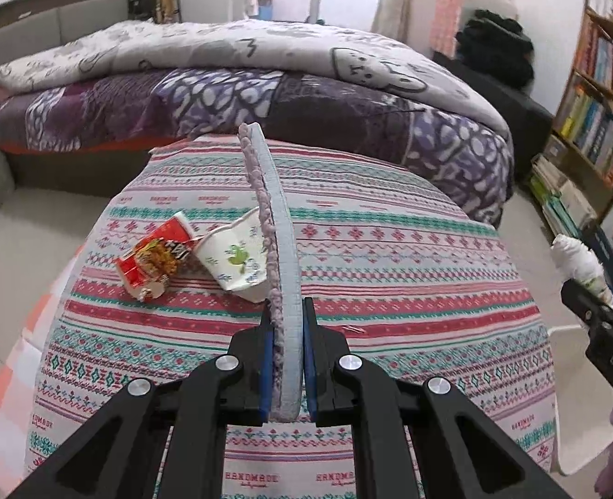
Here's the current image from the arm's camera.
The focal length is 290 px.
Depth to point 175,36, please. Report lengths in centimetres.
I'd estimate 51.2cm.
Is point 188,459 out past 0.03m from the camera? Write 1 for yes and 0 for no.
1
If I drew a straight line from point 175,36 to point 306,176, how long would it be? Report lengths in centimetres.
About 54.7cm apart.
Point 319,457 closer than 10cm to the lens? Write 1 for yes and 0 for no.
0
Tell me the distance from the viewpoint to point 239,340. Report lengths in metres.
Around 0.091m.
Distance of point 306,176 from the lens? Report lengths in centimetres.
Point 306,176 sits about 41.1cm away.
